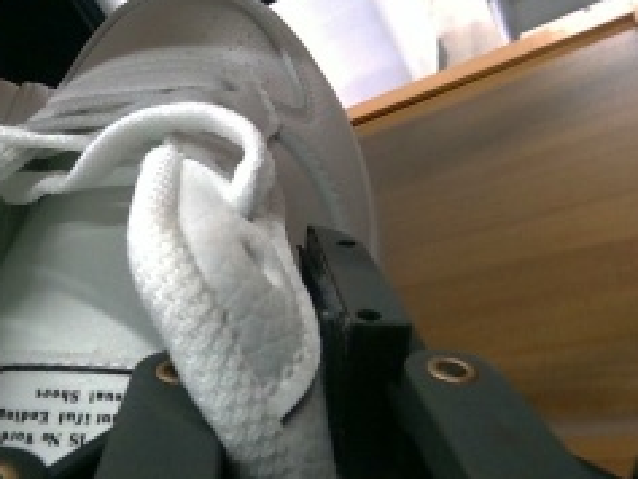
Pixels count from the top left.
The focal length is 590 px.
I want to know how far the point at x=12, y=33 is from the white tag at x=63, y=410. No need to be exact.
They're about 164 centimetres apart.

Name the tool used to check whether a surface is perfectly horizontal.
A spirit level

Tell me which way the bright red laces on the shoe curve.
The laces on the shoe are white, not bright red.

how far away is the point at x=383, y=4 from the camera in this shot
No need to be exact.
Roughly 186 centimetres.

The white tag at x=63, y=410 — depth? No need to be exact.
The depth is 9 centimetres.

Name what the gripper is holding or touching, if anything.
Part of a white shoe

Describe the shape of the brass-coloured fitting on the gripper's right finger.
It is a round ring with a hole in the middle.

